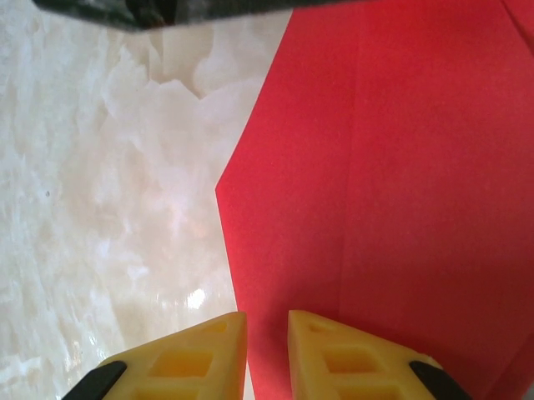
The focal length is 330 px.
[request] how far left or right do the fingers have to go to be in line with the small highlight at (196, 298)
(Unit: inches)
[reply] To be in line with the small highlight at (196, 298), the fingertips should slide 1.0 in to the left.
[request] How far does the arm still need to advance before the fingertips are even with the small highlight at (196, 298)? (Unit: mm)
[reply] The along-axis distance from the fingertips to the small highlight at (196, 298) works out to 23 mm.
